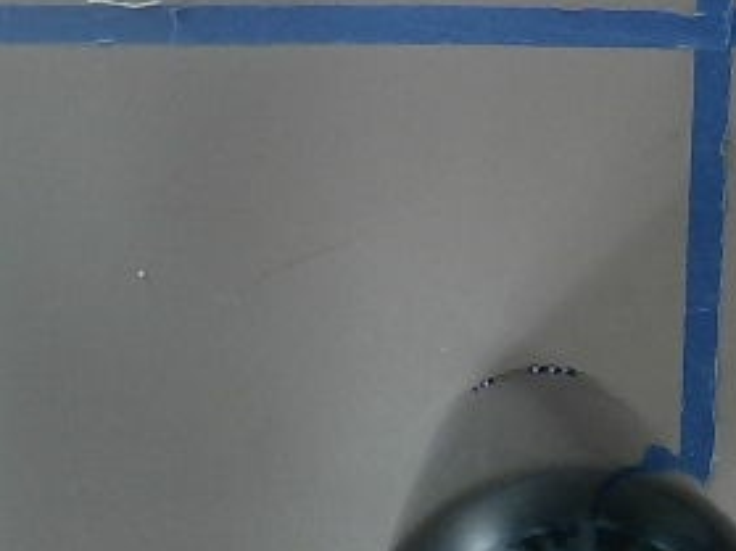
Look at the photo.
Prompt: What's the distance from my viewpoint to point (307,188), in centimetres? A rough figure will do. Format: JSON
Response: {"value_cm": 33}

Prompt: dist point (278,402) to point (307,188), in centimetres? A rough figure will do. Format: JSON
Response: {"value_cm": 6}

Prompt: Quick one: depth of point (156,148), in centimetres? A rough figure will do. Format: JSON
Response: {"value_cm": 34}

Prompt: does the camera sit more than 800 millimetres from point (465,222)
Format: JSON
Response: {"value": false}

